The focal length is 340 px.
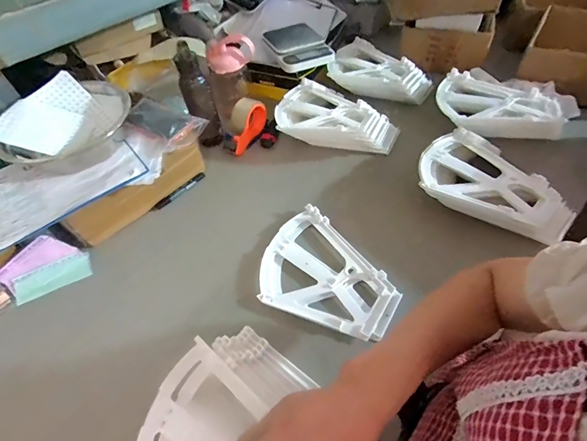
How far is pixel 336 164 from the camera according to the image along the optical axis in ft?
2.71

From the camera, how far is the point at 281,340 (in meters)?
0.55

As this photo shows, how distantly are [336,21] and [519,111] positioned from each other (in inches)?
24.34

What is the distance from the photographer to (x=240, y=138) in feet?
2.73

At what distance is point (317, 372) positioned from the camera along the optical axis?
524mm

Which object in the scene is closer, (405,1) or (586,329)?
(586,329)

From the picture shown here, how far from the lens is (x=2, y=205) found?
0.62 metres

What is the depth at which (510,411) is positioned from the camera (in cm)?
23.2

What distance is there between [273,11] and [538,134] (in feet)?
2.81

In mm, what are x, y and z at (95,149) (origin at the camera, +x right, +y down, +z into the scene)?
(-387, -138, 658)

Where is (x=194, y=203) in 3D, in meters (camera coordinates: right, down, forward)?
(-0.239, -0.040, 0.807)

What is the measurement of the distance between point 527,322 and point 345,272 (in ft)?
0.99

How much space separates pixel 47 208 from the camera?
0.61 metres

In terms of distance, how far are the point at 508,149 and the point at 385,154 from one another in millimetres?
293

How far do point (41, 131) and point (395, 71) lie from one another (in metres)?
0.84

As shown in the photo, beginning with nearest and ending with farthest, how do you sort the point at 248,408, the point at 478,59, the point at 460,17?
the point at 248,408 < the point at 460,17 < the point at 478,59

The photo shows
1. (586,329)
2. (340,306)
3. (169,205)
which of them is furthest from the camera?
(169,205)

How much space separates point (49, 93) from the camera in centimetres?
71.1

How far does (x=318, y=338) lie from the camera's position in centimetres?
55.2

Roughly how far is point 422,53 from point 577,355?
41.16 inches

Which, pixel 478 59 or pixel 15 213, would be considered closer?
pixel 15 213

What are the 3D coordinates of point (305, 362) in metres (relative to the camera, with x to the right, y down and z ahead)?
(0.019, 0.224, 0.530)

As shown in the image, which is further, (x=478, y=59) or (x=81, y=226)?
(x=478, y=59)
